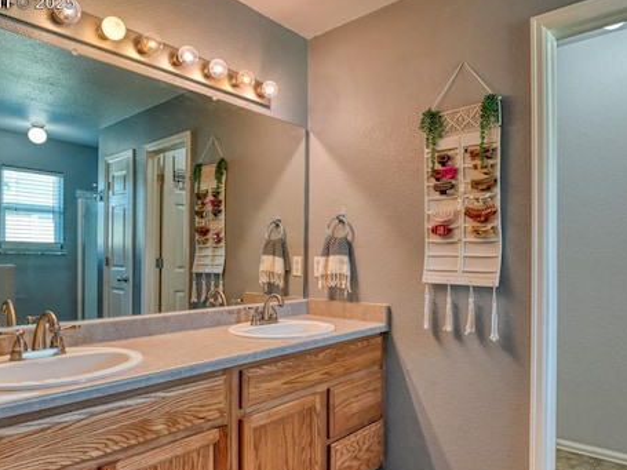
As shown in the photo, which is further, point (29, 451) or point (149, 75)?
point (149, 75)

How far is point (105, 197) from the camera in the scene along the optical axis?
183cm

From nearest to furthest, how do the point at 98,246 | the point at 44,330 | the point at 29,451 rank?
1. the point at 29,451
2. the point at 44,330
3. the point at 98,246

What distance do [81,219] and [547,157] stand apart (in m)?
1.82

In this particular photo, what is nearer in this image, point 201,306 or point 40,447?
point 40,447

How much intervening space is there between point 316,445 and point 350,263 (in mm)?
900

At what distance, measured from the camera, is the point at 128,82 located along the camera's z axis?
6.11 feet

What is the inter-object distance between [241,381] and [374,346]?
78cm

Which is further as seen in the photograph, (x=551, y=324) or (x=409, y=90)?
(x=409, y=90)

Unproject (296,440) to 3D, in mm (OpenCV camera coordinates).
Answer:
(-62, 813, 1698)

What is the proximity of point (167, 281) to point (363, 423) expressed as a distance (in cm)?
111

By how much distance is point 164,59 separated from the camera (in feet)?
6.38

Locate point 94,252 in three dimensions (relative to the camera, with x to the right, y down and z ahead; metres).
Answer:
(-0.85, 0.07, 1.78)

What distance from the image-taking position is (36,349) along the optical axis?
4.85 feet

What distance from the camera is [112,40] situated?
70.3 inches

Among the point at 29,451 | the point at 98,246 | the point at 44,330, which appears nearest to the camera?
the point at 29,451

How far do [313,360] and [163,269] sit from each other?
788mm

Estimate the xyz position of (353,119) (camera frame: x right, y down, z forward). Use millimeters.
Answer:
(217, -606, 2323)

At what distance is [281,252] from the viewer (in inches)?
96.8

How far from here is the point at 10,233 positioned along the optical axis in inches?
62.9

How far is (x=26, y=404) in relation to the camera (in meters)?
1.04

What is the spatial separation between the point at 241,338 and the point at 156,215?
2.27 ft

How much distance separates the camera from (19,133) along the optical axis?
163cm
